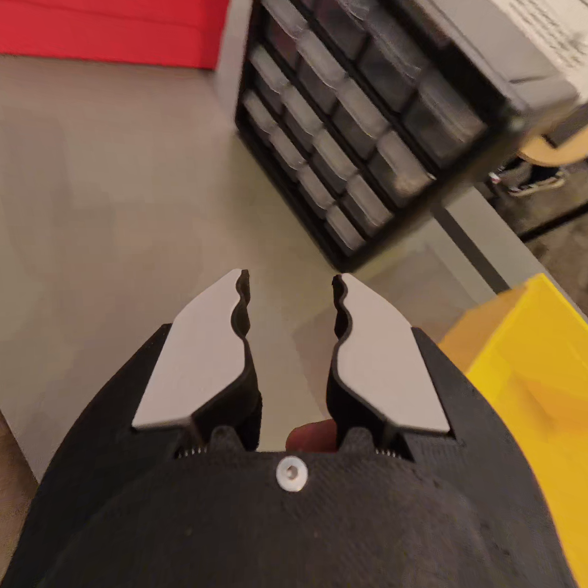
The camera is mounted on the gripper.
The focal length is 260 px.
Q1. How far is point (88, 97) away from point (418, 174), in cm?
A1. 37.9 cm.

Q2. Tell me if point (170, 336) is nearer to the camera than 4 cm. True or false?
A2. False.

Q3. Please report the distance between the lens and point (461, 169). Answer in cm.
A3. 18.5 cm.

Q4. What's the extra depth of point (4, 35) beyond point (418, 174), in cm?
A4. 5.7 cm.

Q5. From where the camera sits, does point (398, 382) lie nearer than point (112, 3)? True or false?
A5. True.

Q6. What's the distance from my viewpoint to point (88, 97), in cm?
A6. 30.3 cm.

